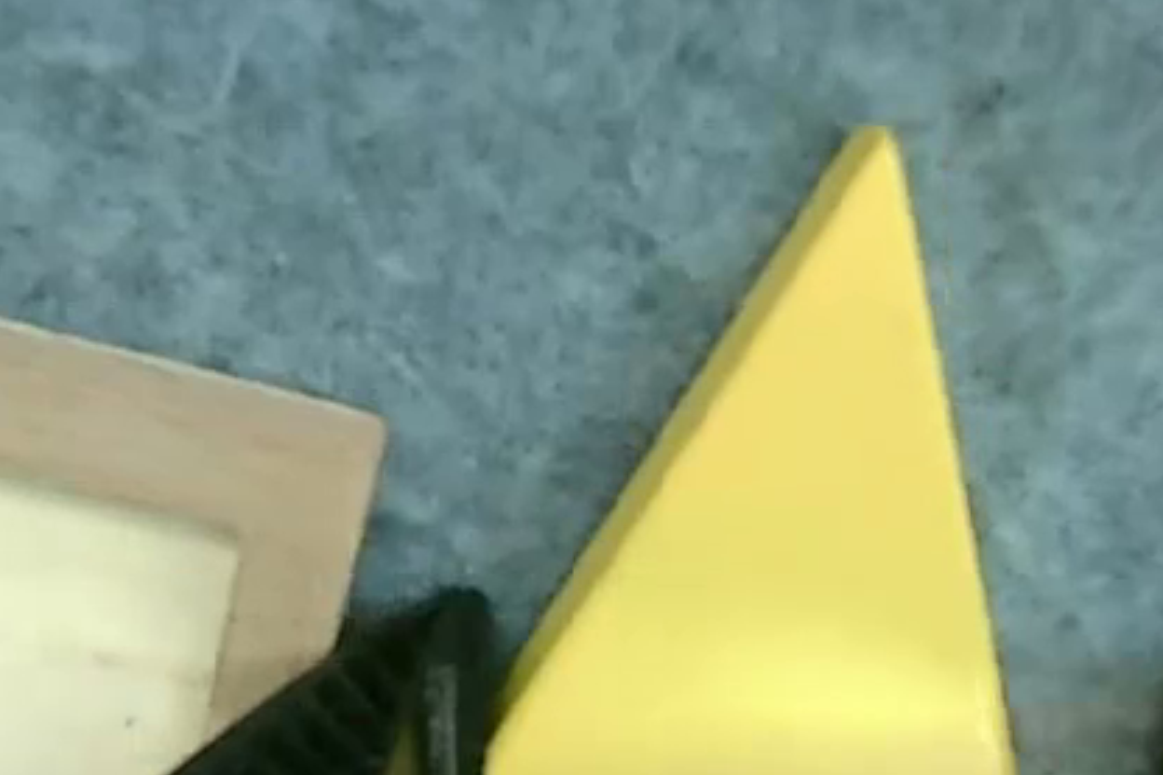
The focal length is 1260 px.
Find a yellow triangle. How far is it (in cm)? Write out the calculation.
Pixel: (806, 591)
Edges: (511, 675), (979, 590)
Apparent span = √((979 − 511)² + (675 − 590)²) = 476 px
Actual span ≈ 4.0 cm
Distance from the camera = focal length × actual span / apparent span = 1260 × 4.0 / 476 = 10.6 cm
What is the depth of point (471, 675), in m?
0.109
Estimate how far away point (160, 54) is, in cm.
9.8
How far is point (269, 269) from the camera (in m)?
0.104
